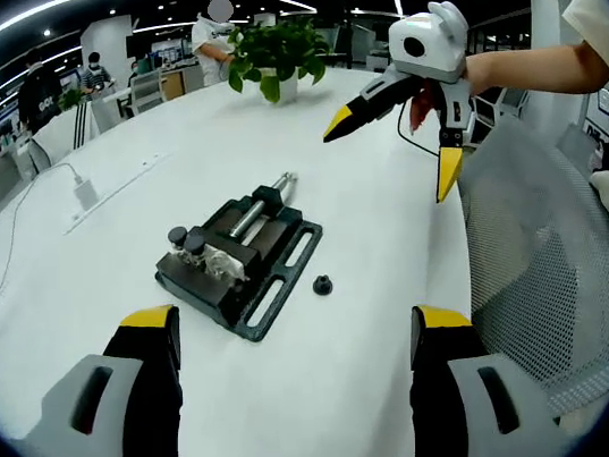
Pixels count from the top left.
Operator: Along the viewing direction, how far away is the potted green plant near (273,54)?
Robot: approximately 55cm
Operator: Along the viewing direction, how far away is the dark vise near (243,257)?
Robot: approximately 19cm
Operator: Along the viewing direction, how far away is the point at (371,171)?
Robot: approximately 38cm
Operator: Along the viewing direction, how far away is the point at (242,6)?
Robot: approximately 355cm
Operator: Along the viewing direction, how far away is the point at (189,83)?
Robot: approximately 371cm
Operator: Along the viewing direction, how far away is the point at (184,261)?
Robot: approximately 19cm
